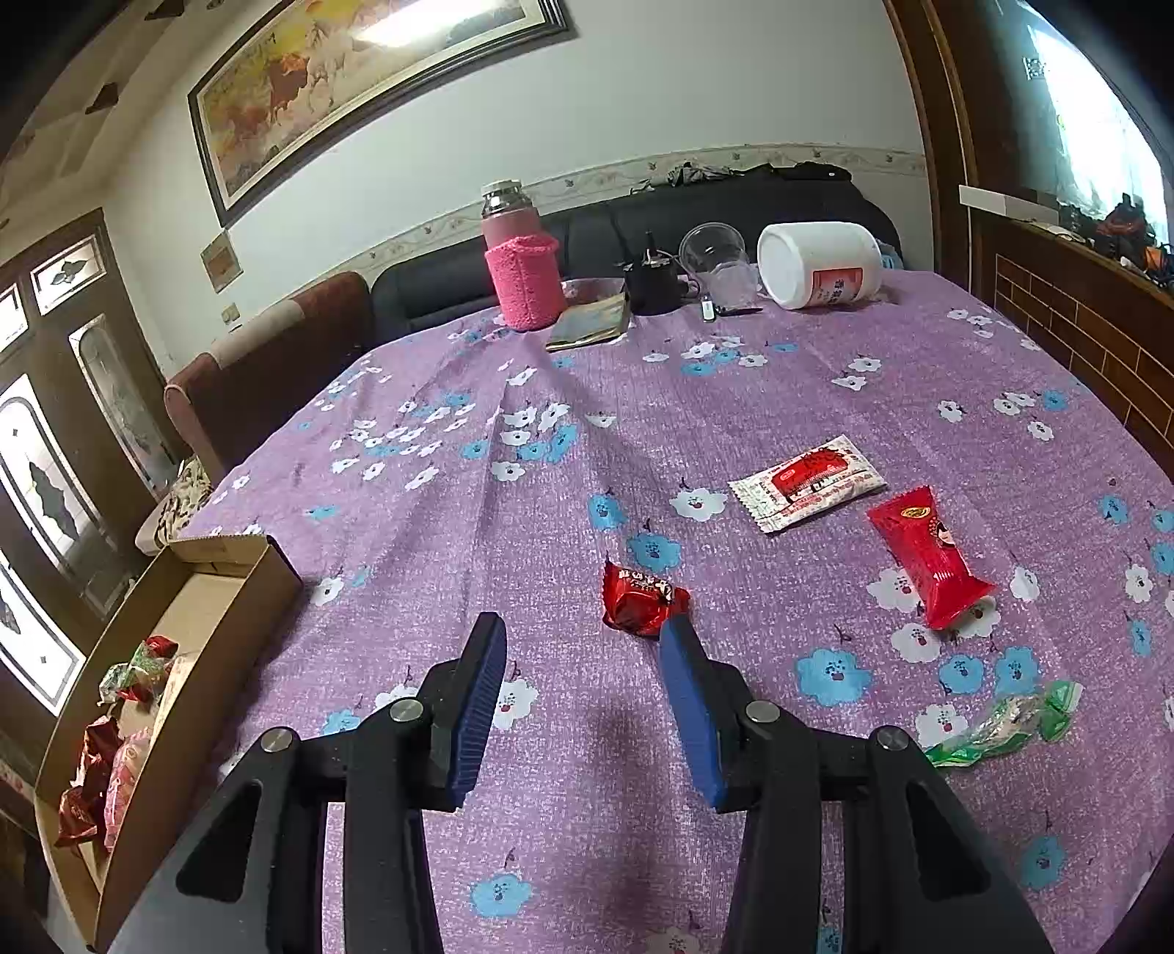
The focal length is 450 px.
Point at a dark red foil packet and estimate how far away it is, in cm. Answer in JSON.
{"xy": [637, 601], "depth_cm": 15.7}
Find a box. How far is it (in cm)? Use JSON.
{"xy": [213, 594], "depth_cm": 26.0}
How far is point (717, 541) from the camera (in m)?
0.19
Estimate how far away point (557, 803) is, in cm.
12.3
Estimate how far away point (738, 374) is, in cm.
29.6
